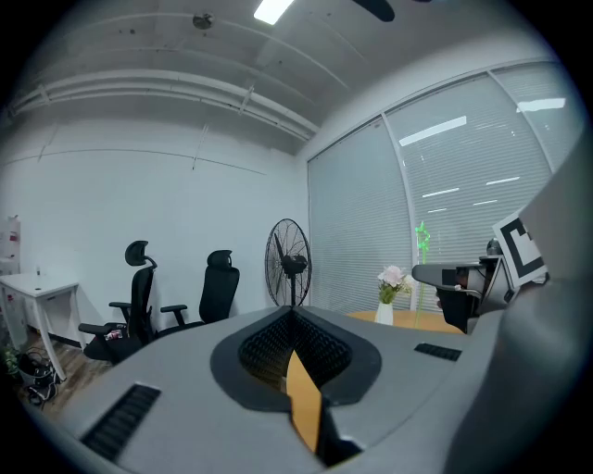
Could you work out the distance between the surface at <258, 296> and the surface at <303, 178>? 1.63 metres.
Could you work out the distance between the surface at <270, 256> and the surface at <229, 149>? 1.40 metres.
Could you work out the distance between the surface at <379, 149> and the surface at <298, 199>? 1.14 metres.
